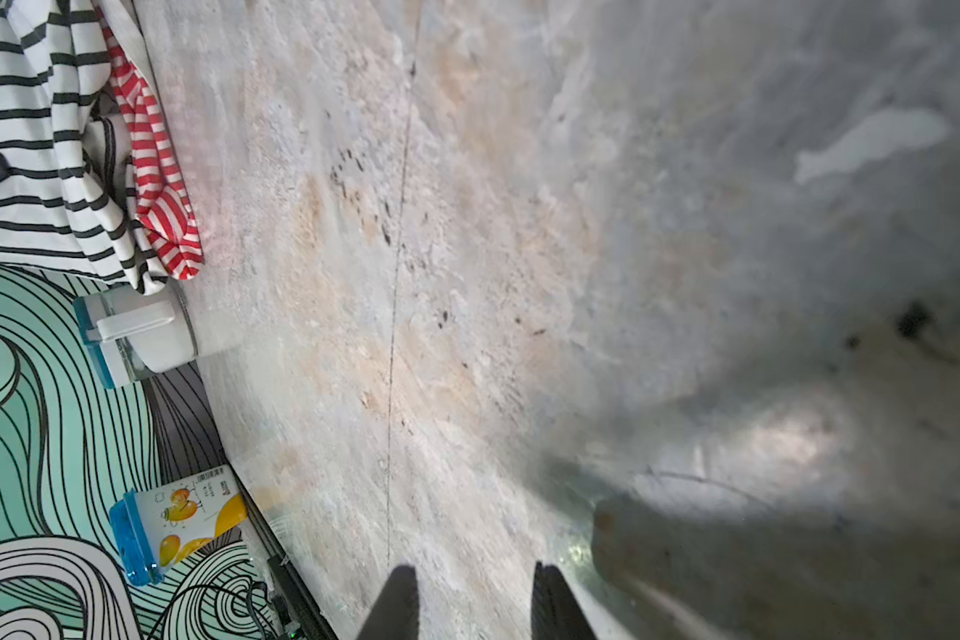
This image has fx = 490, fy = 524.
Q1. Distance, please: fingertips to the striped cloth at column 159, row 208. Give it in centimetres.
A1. I estimate 30.1 centimeters.

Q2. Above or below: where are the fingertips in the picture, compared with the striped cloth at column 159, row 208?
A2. In the picture, the fingertips are below the striped cloth at column 159, row 208.

